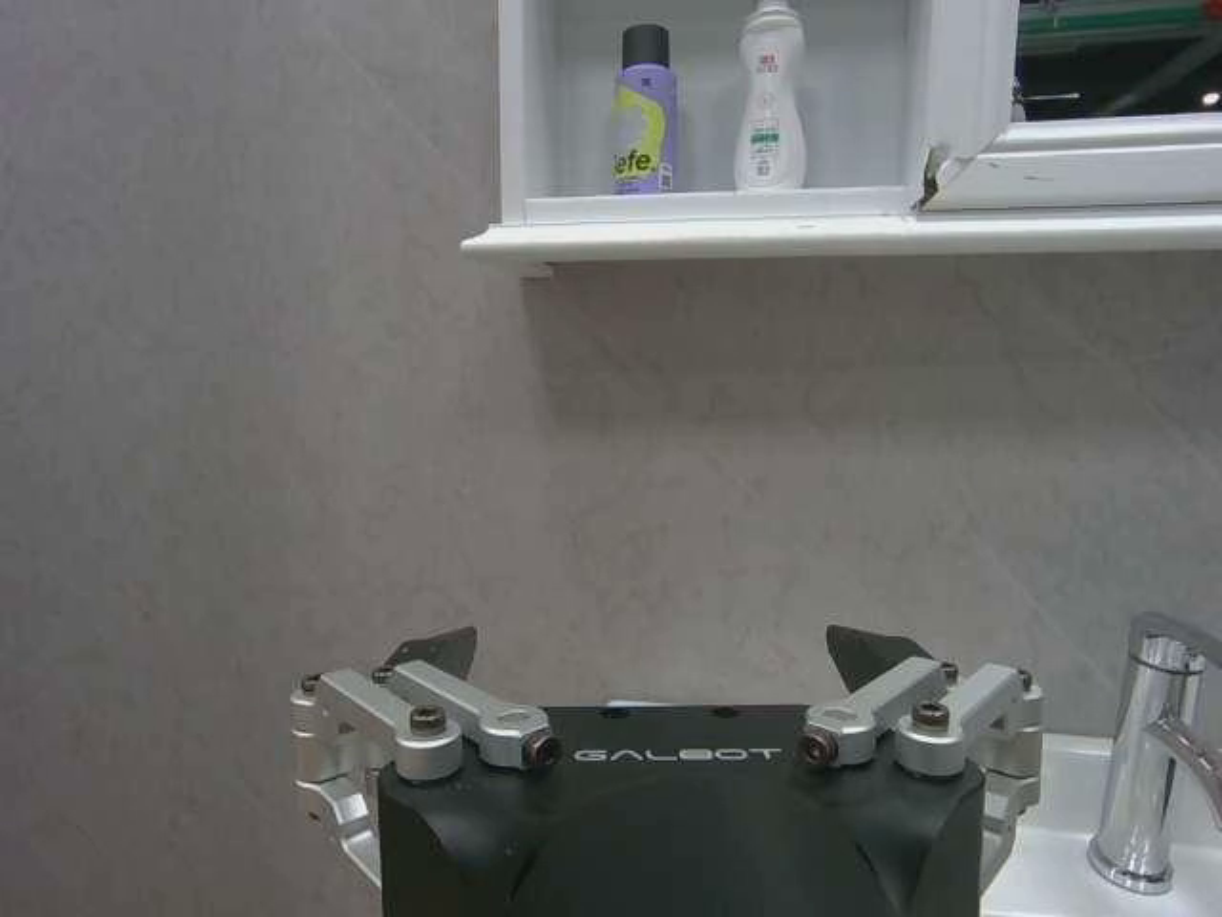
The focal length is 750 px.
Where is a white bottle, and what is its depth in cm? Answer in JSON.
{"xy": [770, 161], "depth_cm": 49.9}
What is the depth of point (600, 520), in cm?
63.9
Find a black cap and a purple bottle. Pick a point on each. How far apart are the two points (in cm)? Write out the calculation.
Black cap: pixel (646, 42), depth ~ 52.6 cm
Purple bottle: pixel (646, 86), depth ~ 52.7 cm
Gap in the image plane ~ 3.1 cm
Depth gap = 52.7 - 52.6 = 0.1 cm
Straight-line distance = sqrt(gap in the image plane**2 + depth gap**2) = sqrt(3.1**2 + 0.1**2) = 3.1 cm
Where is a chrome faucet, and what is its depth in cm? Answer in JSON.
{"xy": [1169, 650], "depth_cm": 47.7}
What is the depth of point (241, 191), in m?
0.654
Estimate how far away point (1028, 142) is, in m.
0.439
